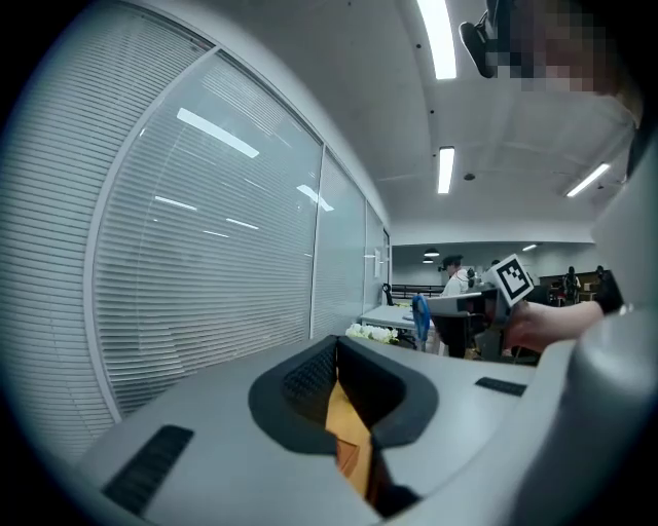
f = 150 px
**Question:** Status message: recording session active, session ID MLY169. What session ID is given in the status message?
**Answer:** MLY169

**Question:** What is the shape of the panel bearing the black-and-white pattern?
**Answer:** The patterned panel is square.

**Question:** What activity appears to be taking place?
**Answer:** Handling objects with grippers

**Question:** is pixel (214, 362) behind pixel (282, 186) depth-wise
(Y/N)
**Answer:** N.

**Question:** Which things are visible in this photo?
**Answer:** The photo shows black gripper jaws, an orange-brown item between them, a blue object, a black-and-white marker, a person's hand, window blinds, ceiling lights, tables and people in the background.

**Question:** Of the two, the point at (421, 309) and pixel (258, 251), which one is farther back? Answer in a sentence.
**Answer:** Pixel (258, 251) lies farther out.

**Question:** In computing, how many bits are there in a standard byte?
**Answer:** Eight bits

